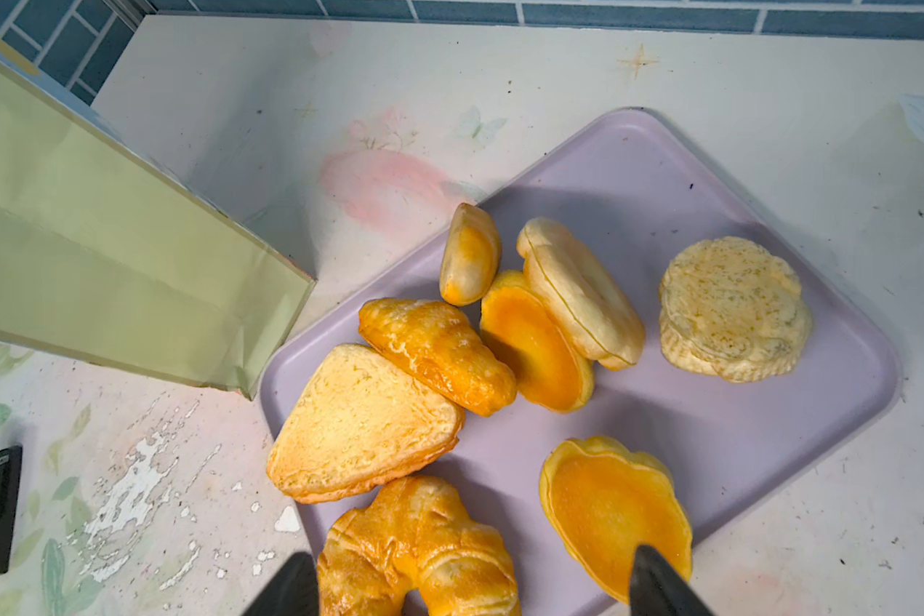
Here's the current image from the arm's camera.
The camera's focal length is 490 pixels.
Exchanging the glossy orange toy pastry at (420, 334) with the round speckled bun at (736, 316), does the glossy orange toy pastry at (420, 334) travel toward the image's left or right side? Answer: right
Does the right side of the frame lie nearer to the lavender tray at (619, 183) than the left side does? Answer: yes
For an observer opposite the camera and looking at it, does the round speckled bun at (736, 316) appear to the right of the pale round bun at (565, 277)? Answer: no
If the camera photo were rotated 360 degrees, which side of the glossy orange toy pastry at (420, 334) would the pale round bun at (565, 277) appear on: left or right? Answer: right
